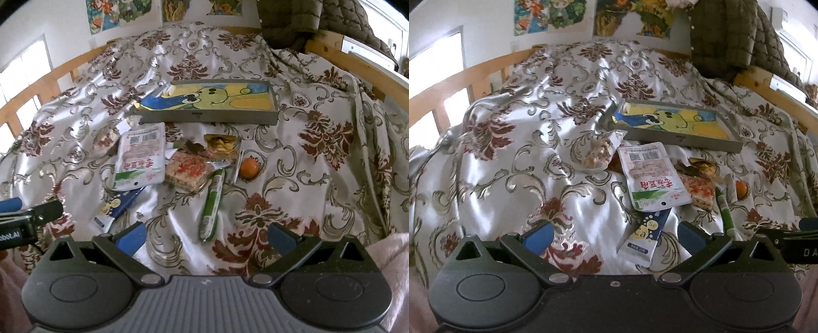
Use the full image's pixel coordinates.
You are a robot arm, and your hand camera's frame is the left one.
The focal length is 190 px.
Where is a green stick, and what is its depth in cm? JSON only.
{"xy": [211, 204], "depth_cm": 27.8}
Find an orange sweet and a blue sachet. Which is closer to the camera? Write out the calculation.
Orange sweet: at (249, 168), depth ≈ 30.7 cm
Blue sachet: at (116, 207), depth ≈ 26.6 cm
Depths: 26.6 < 30.7
Closer: blue sachet
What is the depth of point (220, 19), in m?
0.931
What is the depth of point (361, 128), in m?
0.283
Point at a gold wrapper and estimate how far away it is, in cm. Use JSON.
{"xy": [220, 142], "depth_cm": 38.8}
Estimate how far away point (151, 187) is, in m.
0.309
